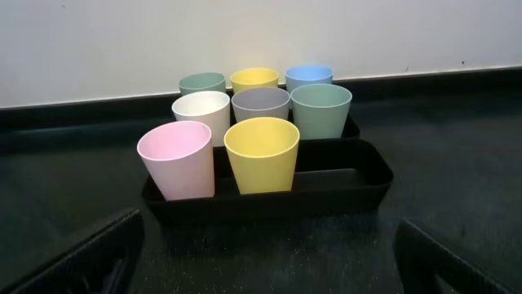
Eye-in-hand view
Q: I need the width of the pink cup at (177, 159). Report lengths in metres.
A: I'd say 0.064 metres.
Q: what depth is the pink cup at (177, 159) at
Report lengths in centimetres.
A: Its depth is about 23.2 centimetres.
